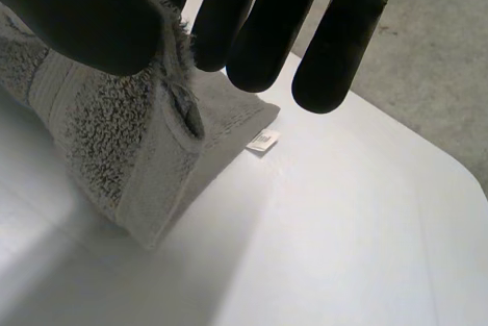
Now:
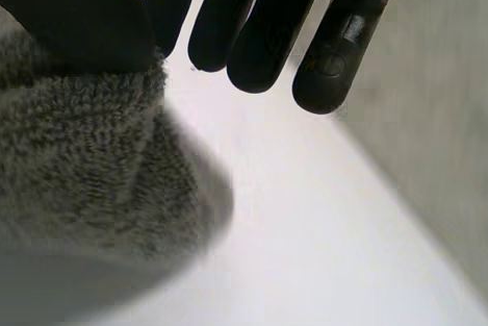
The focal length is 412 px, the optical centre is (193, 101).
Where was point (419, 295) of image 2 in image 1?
[344, 137]
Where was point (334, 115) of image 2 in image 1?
hidden
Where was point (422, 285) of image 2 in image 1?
[346, 129]
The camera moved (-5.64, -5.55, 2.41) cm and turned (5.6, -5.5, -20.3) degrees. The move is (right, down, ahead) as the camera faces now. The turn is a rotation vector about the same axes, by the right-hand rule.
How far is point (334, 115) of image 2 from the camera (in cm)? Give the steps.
In image 1: hidden, so can't triangulate
Depth by eye ≈ 65.5 cm
